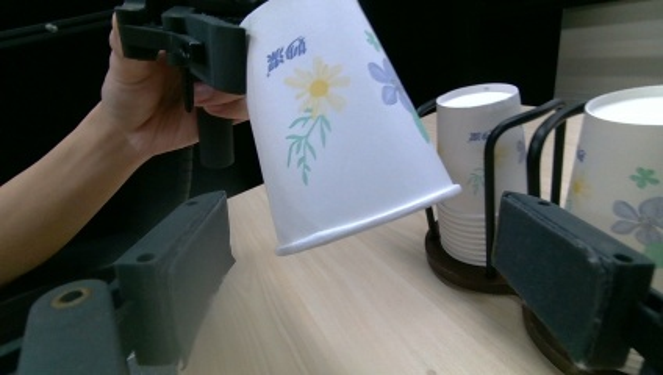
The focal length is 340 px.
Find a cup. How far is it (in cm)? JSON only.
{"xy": [352, 167], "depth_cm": 10.6}
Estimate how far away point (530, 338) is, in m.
0.212
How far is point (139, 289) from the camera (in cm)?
6.3
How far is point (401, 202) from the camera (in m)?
0.105
